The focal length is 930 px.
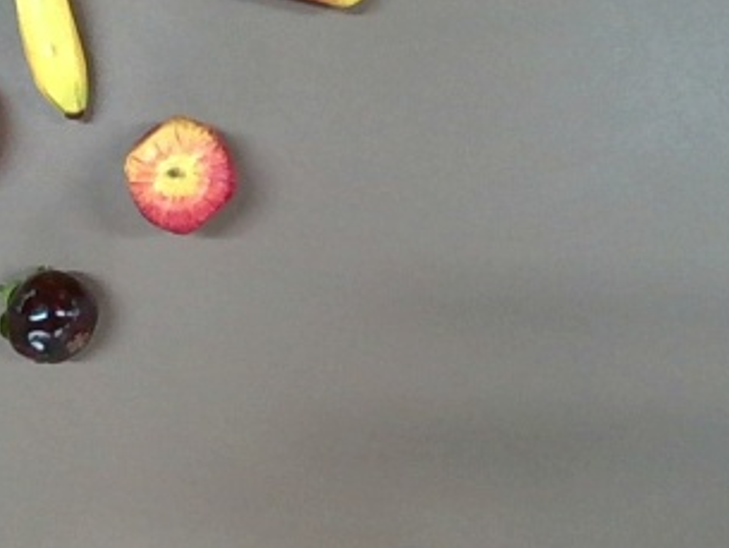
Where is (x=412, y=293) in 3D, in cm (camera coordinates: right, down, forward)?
(3.0, 1.4, 64.0)

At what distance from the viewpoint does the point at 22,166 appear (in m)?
0.599

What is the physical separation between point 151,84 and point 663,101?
33.3 centimetres

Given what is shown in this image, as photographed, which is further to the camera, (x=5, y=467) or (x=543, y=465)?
(x=543, y=465)

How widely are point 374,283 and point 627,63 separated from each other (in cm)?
21.4

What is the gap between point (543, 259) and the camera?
2.127 feet

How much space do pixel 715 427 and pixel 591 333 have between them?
0.366ft

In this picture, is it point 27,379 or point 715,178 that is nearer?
point 27,379

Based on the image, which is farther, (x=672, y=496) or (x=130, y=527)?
(x=672, y=496)

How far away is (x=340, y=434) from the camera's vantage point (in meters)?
0.647

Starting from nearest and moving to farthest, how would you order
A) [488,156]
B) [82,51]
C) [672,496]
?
[82,51] < [488,156] < [672,496]

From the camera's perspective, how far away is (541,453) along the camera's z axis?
0.666 m

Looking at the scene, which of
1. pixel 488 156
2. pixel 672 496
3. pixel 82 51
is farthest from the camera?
pixel 672 496

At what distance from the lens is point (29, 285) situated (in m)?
0.571

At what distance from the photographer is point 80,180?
0.604 metres

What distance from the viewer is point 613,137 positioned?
0.644 meters

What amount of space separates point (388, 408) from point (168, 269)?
0.179 meters

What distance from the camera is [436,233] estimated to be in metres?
0.638

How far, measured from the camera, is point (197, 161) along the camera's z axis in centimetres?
55.0

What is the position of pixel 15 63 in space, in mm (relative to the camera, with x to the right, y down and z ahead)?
(-229, -139, 590)

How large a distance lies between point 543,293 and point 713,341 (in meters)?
0.121

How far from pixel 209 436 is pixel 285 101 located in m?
0.234

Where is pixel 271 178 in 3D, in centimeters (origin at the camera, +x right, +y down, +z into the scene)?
(-6.3, -6.3, 62.0)
